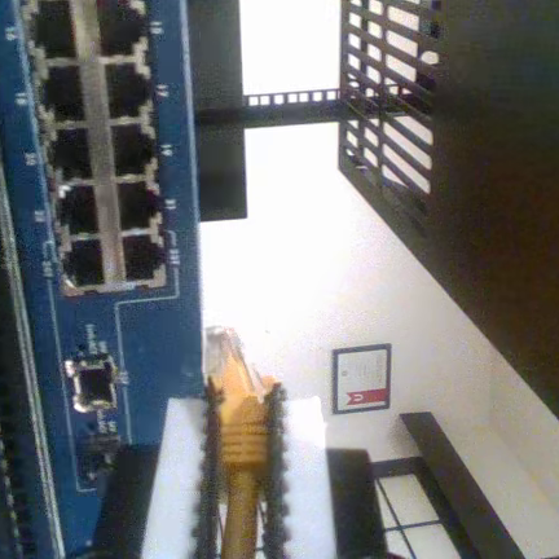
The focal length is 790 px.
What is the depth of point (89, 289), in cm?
20.1
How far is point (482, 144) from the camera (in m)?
0.386
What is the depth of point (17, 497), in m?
0.211
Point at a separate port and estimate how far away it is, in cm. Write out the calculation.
Location: (133, 145)
Edges: (131, 126), (136, 172)
Size in pixels = √((136 − 131)² + (172 − 126)²) = 46 px
Real size ≈ 1.1 cm
Depth = focal length × real size ÷ size in pixels = 790 × 1.1 ÷ 46 = 18.9 cm
